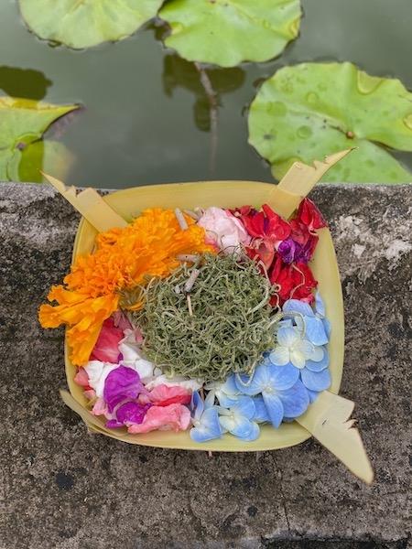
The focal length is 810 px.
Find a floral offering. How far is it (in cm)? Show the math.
Location: (199, 322)
Edge pixels: (42, 325), (322, 306)
Span in the image = sqrt((322 - 42)**2 + (325 - 306)**2) = 281 px
Actual span ~ 13.8 cm
Depth = focal length * actual span / span in the image = 810 * 13.8 / 281 = 39.8 cm
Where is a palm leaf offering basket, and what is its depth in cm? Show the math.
Location: (329, 285)
Edge pixels: (153, 187), (364, 480)
Span in the image = sqrt((364 - 153)**2 + (480 - 187)**2) = 361 px
Actual span ~ 18.5 cm
Depth = focal length * actual span / span in the image = 810 * 18.5 / 361 = 41.5 cm
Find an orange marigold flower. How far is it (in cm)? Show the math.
Location: (117, 274)
Edge pixels: (44, 327), (187, 217)
Span in the image = sqrt((187 - 44)**2 + (327 - 217)**2) = 180 px
Actual span ~ 8.7 cm
Depth = focal length * actual span / span in the image = 810 * 8.7 / 180 = 39.1 cm
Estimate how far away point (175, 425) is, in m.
0.394
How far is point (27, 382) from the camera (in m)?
0.446
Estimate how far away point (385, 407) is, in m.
0.449
